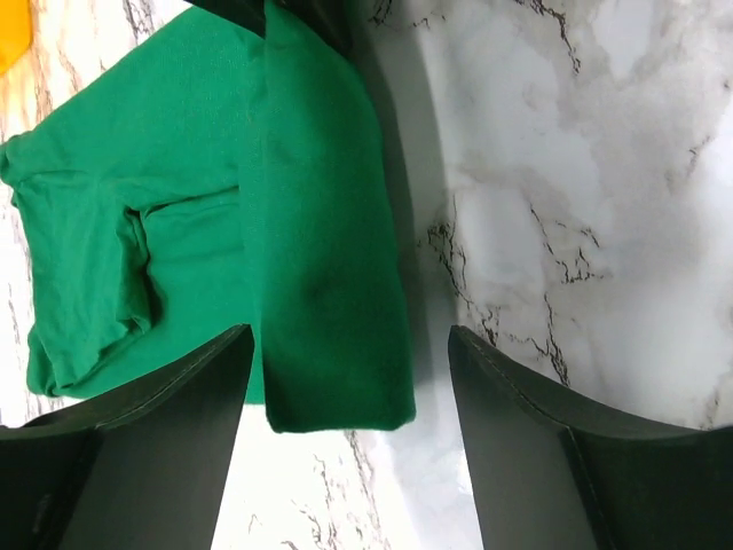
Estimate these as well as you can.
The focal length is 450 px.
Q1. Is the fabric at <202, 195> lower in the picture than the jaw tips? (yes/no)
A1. No

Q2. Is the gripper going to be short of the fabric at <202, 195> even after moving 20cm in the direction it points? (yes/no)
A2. No

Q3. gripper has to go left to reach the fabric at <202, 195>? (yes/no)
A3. Yes

